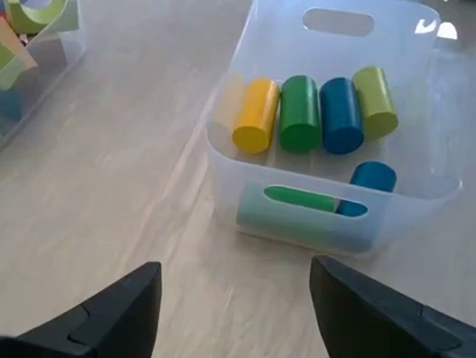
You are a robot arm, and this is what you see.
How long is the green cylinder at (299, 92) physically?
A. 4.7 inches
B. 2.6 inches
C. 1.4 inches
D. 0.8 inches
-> B.
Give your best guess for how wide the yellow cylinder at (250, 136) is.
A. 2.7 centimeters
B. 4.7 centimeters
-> A.
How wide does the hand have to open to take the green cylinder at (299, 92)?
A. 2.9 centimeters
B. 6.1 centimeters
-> A.
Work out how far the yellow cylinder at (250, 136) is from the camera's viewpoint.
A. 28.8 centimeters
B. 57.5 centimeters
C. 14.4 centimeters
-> A.
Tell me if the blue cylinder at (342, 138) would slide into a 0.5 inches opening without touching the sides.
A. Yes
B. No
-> B.
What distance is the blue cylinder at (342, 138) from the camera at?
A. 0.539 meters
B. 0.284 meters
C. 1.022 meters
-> B.
